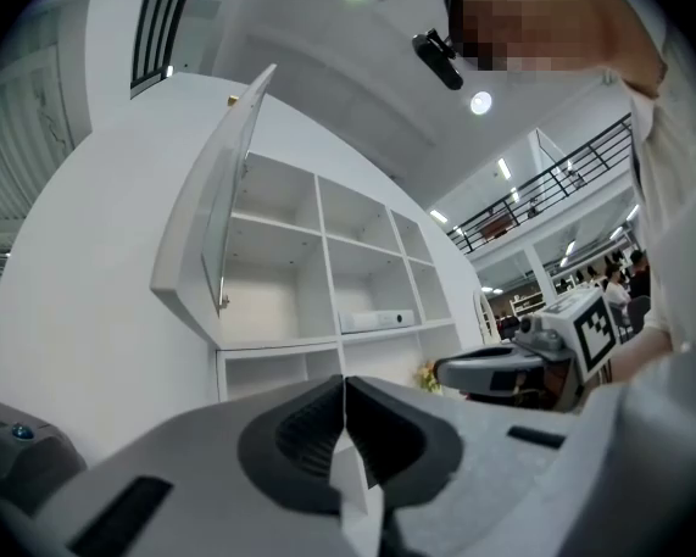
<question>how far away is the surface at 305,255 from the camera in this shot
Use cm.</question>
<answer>The surface at 305,255 sits about 63.9 cm away.</answer>
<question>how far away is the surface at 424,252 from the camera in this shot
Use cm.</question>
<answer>The surface at 424,252 sits about 101.2 cm away.</answer>
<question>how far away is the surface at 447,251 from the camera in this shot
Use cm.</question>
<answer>The surface at 447,251 sits about 205.2 cm away.</answer>
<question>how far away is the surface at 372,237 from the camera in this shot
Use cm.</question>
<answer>The surface at 372,237 sits about 96.8 cm away.</answer>
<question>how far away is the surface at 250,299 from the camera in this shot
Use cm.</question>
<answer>The surface at 250,299 sits about 57.1 cm away.</answer>
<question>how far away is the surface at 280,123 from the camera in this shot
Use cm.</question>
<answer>The surface at 280,123 sits about 120.8 cm away.</answer>
